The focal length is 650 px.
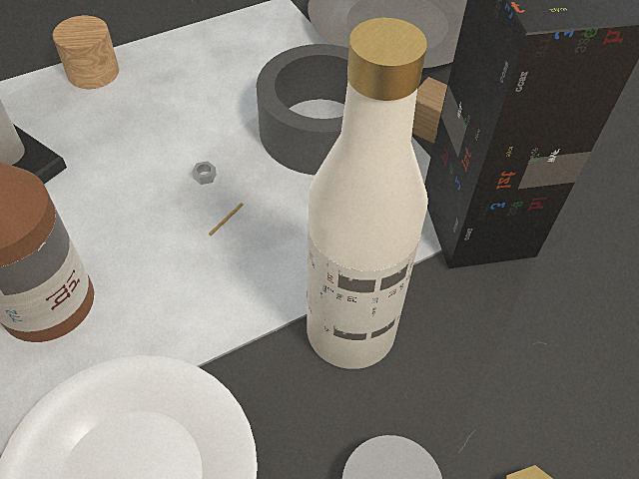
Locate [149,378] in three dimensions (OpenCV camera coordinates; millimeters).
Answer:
(-105, 86, 399)

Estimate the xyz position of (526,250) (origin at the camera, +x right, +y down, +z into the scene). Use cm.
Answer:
(14.9, 0.8, 46.4)

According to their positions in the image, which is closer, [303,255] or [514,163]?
[514,163]

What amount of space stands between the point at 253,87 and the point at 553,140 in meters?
0.295

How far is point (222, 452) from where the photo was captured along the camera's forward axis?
0.374 metres

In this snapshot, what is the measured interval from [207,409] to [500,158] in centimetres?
22.9

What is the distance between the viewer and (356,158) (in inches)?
11.18

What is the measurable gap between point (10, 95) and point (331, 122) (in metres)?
0.293

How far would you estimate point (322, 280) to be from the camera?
35.0 centimetres

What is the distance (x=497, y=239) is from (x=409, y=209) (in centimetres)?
16.3

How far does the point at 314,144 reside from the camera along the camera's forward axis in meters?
0.489

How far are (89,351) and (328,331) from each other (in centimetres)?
16.1

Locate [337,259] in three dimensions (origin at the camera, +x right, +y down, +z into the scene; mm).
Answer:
(9, 10, 325)

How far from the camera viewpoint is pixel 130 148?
0.531 meters

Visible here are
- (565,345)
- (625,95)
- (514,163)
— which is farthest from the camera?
(625,95)

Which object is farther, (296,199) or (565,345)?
(296,199)

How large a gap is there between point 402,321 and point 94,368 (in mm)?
203

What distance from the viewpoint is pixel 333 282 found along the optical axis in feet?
1.126

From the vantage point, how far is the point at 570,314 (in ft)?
1.475

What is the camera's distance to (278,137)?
500 millimetres

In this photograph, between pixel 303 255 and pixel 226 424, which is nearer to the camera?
pixel 226 424

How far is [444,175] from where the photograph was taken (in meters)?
0.448

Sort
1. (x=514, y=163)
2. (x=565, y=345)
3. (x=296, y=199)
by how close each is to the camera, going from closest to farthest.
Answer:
(x=514, y=163) < (x=565, y=345) < (x=296, y=199)
